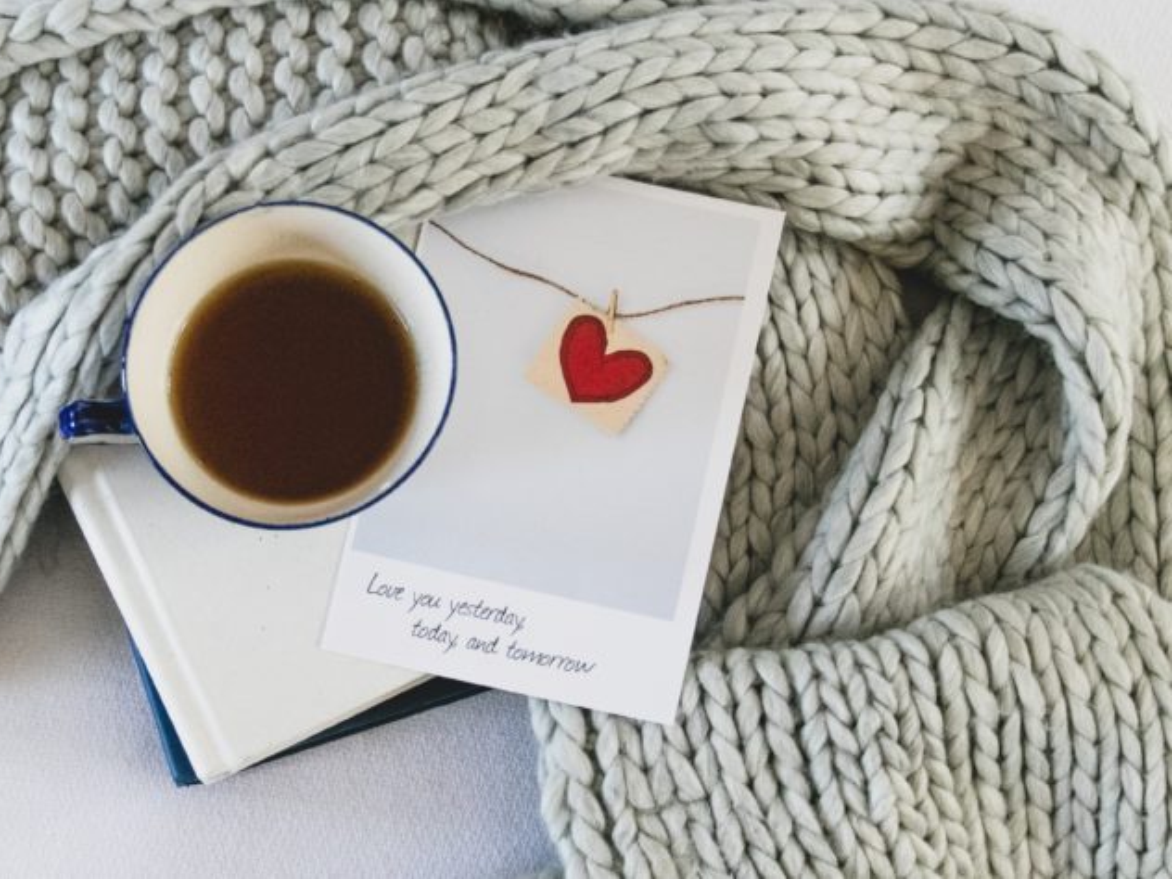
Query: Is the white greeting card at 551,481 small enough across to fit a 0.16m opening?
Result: yes
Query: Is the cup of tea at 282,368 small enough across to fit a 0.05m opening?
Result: no
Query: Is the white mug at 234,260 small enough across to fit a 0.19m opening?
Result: yes
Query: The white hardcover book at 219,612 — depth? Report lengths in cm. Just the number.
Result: 60.4
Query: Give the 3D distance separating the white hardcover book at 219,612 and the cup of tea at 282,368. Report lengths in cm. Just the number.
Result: 7.6
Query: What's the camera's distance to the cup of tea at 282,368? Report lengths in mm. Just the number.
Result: 580
